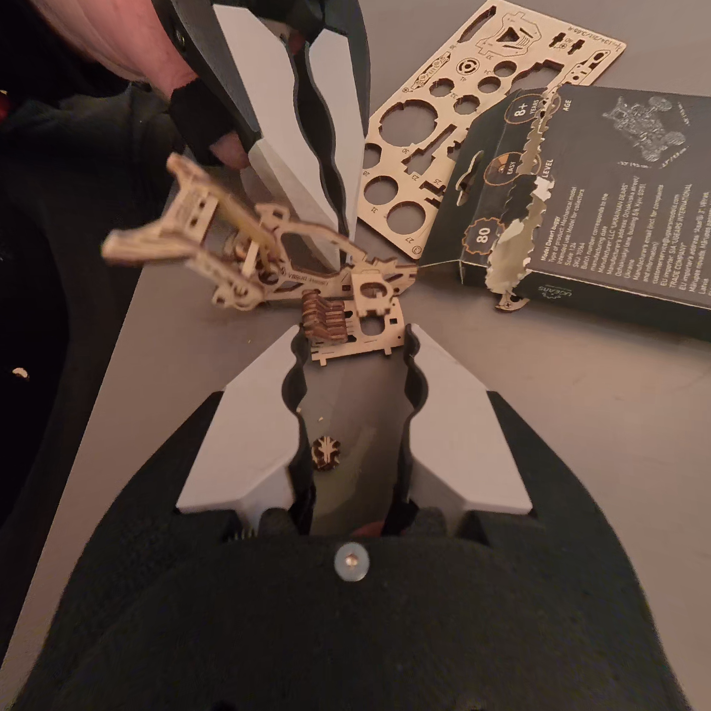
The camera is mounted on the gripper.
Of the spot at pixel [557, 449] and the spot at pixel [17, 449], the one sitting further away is the spot at pixel [17, 449].
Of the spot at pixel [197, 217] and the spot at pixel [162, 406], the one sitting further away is the spot at pixel [162, 406].
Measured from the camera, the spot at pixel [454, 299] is 154 millimetres away.
